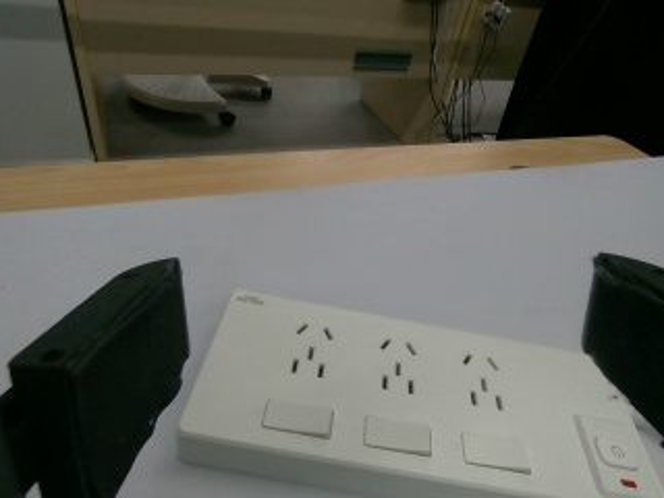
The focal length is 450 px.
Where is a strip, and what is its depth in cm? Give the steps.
Position in the image: (407, 405)
Edge pixels: (201, 374), (646, 456)
Size in pixels = sqrt((646 - 201)^2 + (456 - 374)^2) = 452 px
Real size ≈ 21.1 cm
Distance from the camera = focal length * real size / size in pixels = 450 * 21.1 / 452 = 21.0 cm
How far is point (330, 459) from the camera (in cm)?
18.5
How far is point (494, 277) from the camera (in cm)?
33.3
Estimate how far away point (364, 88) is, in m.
2.126
